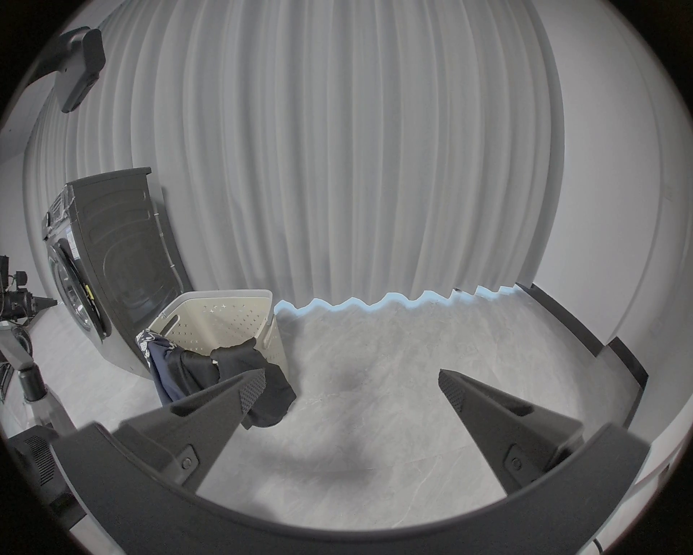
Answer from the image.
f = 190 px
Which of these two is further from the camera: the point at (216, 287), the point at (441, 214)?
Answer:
point at (216, 287)
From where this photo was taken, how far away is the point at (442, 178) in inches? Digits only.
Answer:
28.8
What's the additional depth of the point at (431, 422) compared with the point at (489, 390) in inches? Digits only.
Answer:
16.5
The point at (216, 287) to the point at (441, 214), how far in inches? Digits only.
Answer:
51.1
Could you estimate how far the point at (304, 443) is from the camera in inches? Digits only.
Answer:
17.6
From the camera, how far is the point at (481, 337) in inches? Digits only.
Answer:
31.4
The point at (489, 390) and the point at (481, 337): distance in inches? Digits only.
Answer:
38.7
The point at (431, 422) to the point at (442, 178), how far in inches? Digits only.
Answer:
38.0
